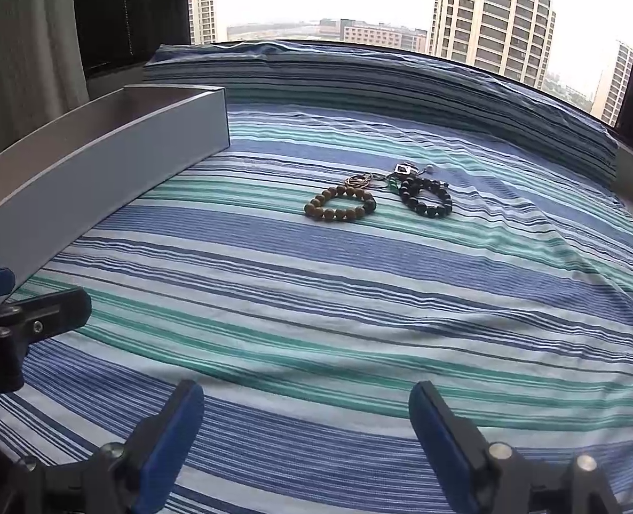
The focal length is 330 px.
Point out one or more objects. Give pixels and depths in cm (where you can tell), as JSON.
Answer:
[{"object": "long white box", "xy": [97, 176], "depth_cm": 31.4}, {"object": "brown wooden bead bracelet", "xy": [341, 204]}, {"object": "black bead bracelet", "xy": [425, 196]}]

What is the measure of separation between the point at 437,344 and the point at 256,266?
0.557ft

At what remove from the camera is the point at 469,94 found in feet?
1.891

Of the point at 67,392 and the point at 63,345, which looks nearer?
the point at 67,392

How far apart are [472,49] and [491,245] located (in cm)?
63.9

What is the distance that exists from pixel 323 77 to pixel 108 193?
1.627 feet

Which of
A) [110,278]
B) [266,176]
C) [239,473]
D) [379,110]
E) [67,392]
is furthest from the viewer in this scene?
[379,110]

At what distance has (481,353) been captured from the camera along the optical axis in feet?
0.763

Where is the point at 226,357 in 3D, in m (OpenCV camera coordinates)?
(-0.065, 0.072, 0.223)

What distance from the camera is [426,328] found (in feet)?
0.807

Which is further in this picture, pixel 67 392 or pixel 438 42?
pixel 438 42

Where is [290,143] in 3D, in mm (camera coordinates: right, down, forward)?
(-39, -181, 496)

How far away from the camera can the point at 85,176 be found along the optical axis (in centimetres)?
30.0

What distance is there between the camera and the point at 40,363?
0.646ft

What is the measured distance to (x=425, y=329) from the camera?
246 mm

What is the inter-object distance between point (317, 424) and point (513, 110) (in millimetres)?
710

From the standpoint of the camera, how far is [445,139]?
0.557 metres

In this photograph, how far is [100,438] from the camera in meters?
0.165
